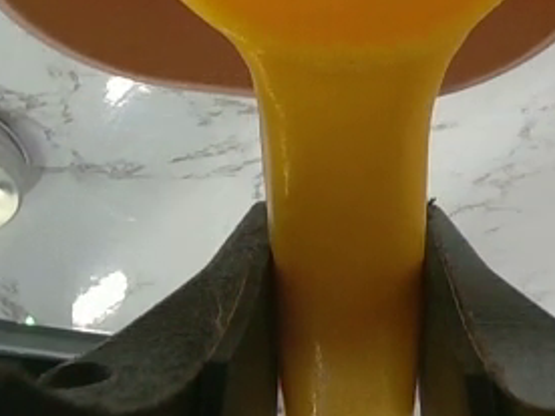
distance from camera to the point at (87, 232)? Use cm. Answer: 30.7cm
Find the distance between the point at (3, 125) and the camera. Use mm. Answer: 237mm
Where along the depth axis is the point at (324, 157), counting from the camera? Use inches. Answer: 4.0in
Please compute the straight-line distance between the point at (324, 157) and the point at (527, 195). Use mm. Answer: 213mm
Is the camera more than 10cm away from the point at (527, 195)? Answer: Yes
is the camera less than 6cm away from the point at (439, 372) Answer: No
